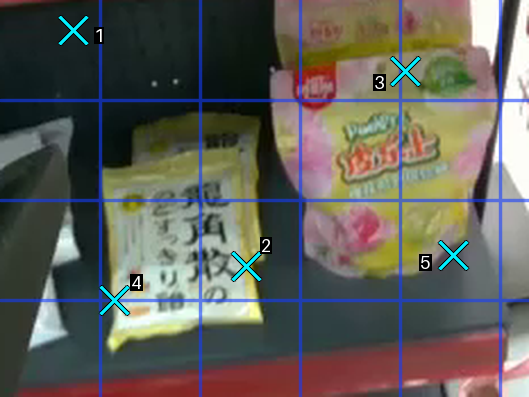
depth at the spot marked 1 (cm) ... 70.3
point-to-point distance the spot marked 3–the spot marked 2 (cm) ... 21.9
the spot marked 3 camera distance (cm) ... 56.2
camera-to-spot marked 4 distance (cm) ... 64.0
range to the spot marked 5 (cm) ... 66.3
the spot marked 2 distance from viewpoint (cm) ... 65.3
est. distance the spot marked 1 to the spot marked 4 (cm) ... 25.8
